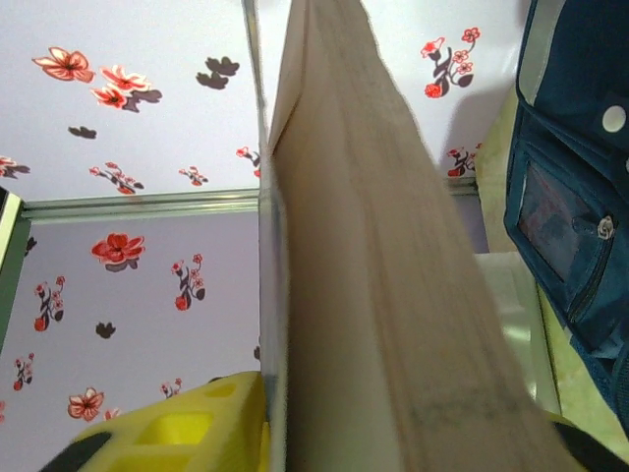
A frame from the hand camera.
Is point (x=512, y=34) located more distant from the camera compared to point (x=128, y=241)? Answer yes or no.

no

how far away is point (x=65, y=409) from the camera in this shot
Measure in inches. No need to be exact. Number only.

28

Between point (x=95, y=83) and point (x=240, y=342), which is nearer the lens?

point (x=95, y=83)

Give me the depth of point (x=144, y=324). Measure in inches. No need to be exact. Number only.

29

Can you tell how far point (x=136, y=197) is from the camera, in inches? No need to be exact. Number only.

32

How far is point (x=65, y=409) located from point (x=136, y=197), in inches? No need to be exact. Number only.

17

